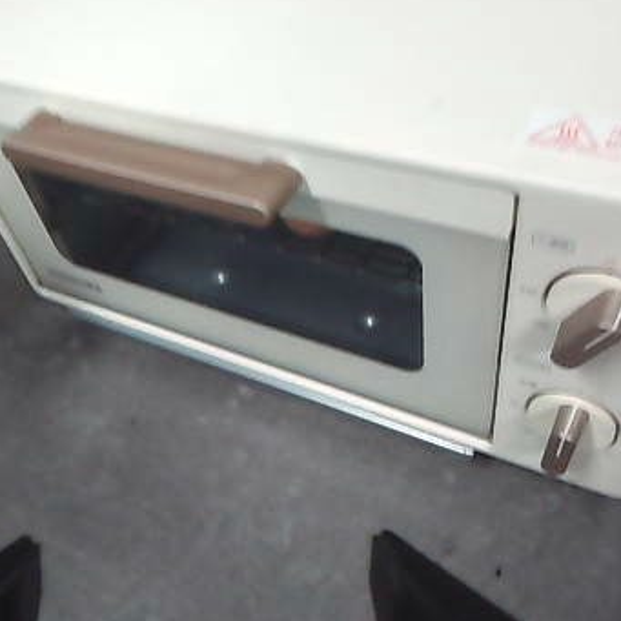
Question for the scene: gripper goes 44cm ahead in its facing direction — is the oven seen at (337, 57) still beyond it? no
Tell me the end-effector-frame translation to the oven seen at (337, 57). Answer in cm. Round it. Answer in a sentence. It's 5cm to the right, 7cm up and 24cm forward in the gripper's frame.
